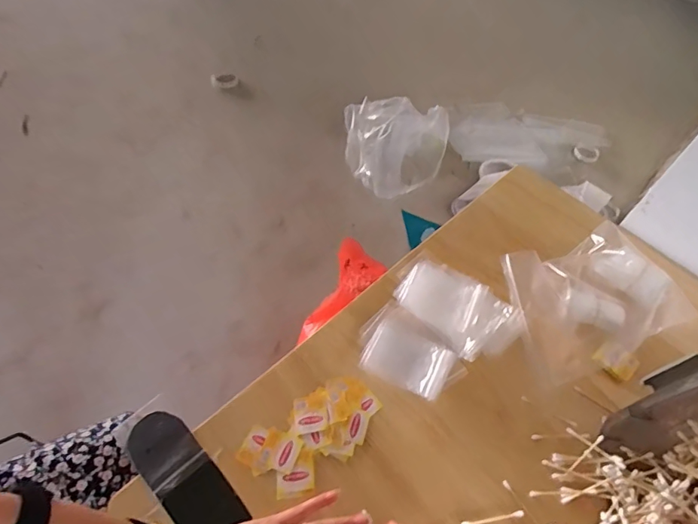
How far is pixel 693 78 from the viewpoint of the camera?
2.13 m

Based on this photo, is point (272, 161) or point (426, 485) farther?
point (272, 161)

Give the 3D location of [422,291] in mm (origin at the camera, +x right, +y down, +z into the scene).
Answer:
(104, 41, 645)

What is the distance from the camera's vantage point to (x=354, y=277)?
1027 millimetres

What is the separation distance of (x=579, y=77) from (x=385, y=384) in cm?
231.3

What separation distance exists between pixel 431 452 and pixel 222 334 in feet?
2.77

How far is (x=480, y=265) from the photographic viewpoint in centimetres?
71.1

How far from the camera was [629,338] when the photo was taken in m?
0.62

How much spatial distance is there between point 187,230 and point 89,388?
2.001 ft

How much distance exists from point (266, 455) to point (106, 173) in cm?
147.3

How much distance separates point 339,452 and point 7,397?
2.906ft

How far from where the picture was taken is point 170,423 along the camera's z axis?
55.5 centimetres

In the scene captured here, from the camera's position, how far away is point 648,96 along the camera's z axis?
2234 millimetres

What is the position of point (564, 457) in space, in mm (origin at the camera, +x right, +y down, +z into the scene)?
(254, 229, 538)

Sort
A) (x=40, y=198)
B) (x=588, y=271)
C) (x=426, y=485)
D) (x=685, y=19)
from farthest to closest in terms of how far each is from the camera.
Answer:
1. (x=685, y=19)
2. (x=40, y=198)
3. (x=588, y=271)
4. (x=426, y=485)

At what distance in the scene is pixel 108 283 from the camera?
5.295 ft

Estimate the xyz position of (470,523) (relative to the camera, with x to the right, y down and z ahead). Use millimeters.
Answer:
(133, 284, 503)

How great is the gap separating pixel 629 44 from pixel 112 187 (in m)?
2.48

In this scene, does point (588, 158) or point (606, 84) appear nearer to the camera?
point (588, 158)

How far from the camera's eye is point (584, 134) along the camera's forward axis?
1653 mm

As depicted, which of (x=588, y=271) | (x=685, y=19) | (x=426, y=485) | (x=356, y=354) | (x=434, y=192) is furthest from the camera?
(x=685, y=19)

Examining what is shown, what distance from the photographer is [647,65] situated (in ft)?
7.33

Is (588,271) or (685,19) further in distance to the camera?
(685,19)
